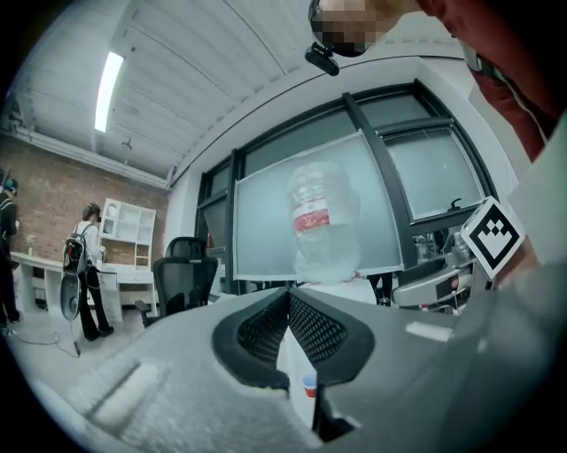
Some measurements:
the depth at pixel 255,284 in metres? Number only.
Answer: 1.35
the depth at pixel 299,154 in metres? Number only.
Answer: 1.29
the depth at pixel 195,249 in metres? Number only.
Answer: 0.80
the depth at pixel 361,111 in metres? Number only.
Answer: 0.91
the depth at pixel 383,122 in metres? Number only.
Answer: 0.96
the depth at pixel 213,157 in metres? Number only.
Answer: 1.88
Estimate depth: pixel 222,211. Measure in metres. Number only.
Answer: 1.78
